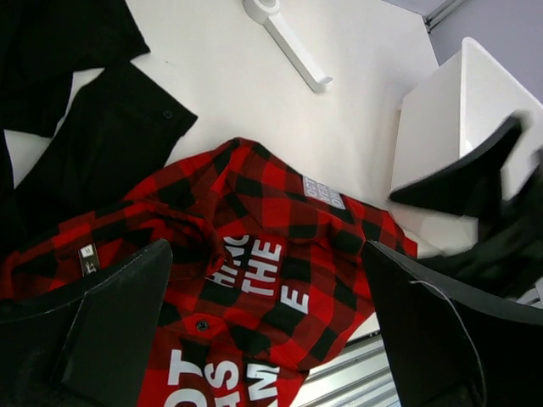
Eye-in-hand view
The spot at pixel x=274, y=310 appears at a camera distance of 0.359m.
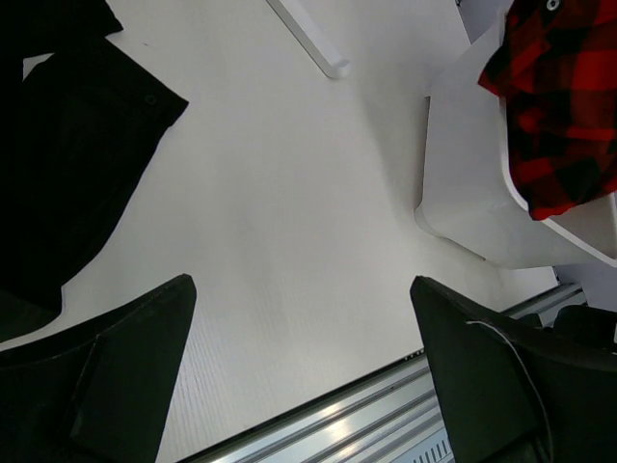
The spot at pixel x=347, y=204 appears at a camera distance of 0.511m.
